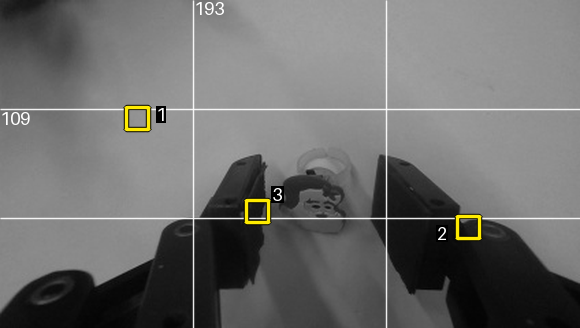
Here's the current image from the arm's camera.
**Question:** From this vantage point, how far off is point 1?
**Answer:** 13.6 cm

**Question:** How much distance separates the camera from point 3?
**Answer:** 8.3 cm

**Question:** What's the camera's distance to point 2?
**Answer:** 6.6 cm

